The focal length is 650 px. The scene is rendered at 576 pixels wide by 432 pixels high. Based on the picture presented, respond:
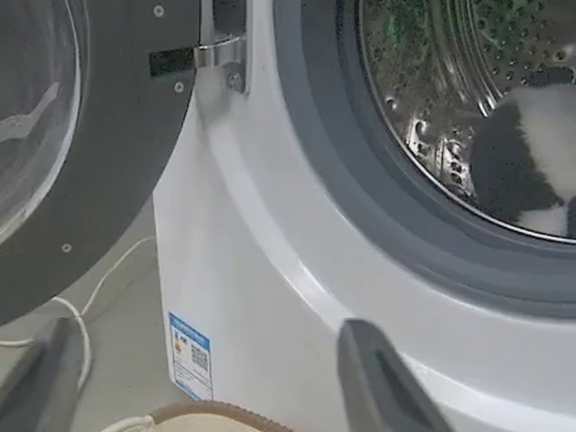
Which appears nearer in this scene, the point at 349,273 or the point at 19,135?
the point at 19,135

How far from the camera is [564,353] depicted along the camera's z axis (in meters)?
0.41

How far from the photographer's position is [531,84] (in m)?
0.62

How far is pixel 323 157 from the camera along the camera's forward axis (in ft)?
1.62

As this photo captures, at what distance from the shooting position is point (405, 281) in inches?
18.93

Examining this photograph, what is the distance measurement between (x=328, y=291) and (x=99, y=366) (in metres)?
0.42

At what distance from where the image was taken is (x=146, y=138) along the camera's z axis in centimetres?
48.7

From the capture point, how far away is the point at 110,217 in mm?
499

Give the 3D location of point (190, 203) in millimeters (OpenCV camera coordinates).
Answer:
(-90, -11, 594)

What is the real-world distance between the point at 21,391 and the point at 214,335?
0.57 m

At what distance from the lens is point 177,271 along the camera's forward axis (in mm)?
652

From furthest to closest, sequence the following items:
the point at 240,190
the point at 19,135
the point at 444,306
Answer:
1. the point at 240,190
2. the point at 444,306
3. the point at 19,135

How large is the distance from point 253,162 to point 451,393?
0.776 ft

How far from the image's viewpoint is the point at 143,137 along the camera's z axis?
0.49m

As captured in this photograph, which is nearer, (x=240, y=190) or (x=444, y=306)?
(x=444, y=306)

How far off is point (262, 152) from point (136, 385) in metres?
0.41

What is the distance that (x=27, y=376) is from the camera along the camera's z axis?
8.8cm

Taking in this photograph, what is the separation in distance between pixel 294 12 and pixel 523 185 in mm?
264

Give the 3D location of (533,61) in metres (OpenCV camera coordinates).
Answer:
(0.248, -0.156, 0.728)

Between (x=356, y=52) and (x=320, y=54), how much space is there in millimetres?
47

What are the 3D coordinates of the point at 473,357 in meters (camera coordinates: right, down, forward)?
(0.127, 0.098, 0.456)

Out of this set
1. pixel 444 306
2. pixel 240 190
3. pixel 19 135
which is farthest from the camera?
pixel 240 190
